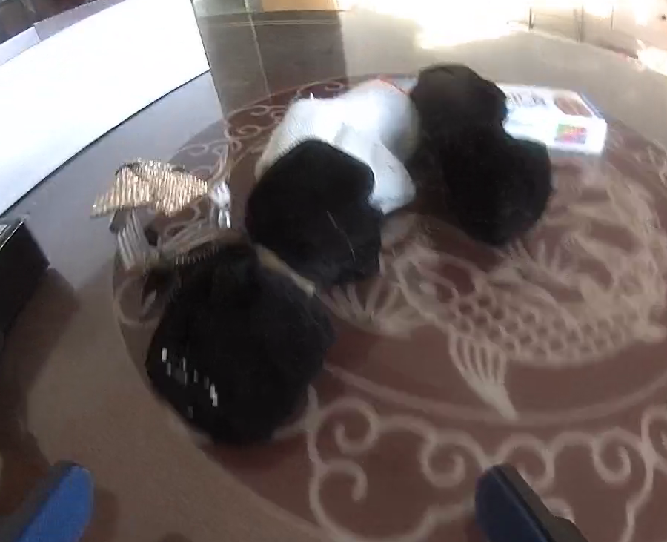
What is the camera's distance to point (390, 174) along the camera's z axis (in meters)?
0.189

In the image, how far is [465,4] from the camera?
2327 millimetres

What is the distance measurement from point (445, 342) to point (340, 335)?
3.6 cm

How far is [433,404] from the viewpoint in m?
0.131

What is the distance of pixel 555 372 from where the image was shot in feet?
0.440

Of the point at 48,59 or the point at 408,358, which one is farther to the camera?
the point at 48,59

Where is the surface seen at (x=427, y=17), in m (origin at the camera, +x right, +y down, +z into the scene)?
(0.114, -0.293, 0.460)

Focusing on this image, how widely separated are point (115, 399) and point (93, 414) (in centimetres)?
1.0

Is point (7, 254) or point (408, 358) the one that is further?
point (7, 254)

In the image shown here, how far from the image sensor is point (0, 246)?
0.165m

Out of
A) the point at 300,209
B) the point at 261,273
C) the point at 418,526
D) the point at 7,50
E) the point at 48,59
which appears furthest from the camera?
the point at 7,50

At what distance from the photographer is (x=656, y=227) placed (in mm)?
180

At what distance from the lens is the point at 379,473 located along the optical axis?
11.8cm

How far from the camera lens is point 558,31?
210.3cm

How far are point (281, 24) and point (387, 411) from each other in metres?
0.505

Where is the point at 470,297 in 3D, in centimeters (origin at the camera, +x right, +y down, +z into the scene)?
(5.0, 0.9, 16.0)

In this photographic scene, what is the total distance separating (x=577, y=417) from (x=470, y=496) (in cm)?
4.4

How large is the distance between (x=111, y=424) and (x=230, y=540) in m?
0.061

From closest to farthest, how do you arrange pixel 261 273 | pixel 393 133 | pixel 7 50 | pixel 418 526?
pixel 418 526 < pixel 261 273 < pixel 393 133 < pixel 7 50

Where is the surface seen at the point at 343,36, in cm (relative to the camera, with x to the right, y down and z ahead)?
(1.6, -23.7, 41.8)

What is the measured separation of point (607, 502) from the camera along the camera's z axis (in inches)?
3.98

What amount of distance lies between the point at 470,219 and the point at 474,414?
0.081m

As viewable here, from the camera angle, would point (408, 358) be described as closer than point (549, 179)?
Yes
